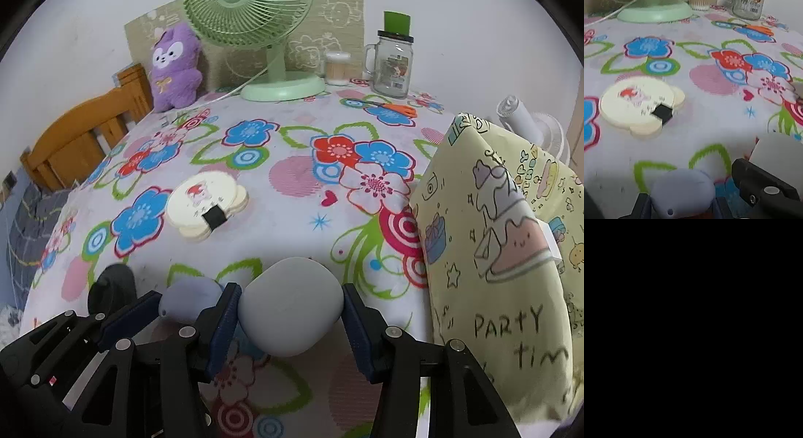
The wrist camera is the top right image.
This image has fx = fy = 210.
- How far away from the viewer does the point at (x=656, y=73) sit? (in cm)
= 23.9
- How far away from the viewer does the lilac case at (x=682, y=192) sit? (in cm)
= 11.2
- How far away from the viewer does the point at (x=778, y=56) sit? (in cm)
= 32.3
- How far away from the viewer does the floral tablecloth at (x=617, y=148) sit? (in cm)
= 15.5
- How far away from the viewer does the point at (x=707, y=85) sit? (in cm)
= 22.8
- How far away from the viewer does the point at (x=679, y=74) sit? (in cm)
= 24.1
